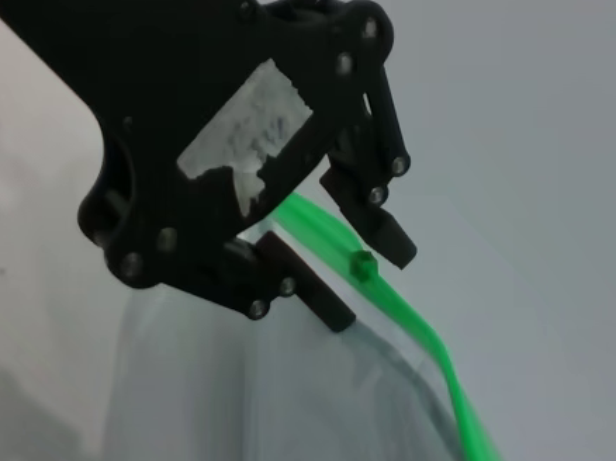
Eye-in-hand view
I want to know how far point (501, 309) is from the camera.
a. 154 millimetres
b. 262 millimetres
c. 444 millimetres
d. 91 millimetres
c.

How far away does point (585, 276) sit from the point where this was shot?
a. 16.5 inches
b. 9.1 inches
a.

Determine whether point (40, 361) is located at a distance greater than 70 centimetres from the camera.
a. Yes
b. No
b.

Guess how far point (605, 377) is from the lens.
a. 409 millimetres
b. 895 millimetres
a.

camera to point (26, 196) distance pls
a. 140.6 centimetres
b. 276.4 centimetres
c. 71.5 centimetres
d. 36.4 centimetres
d.

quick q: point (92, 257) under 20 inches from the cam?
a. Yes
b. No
a.

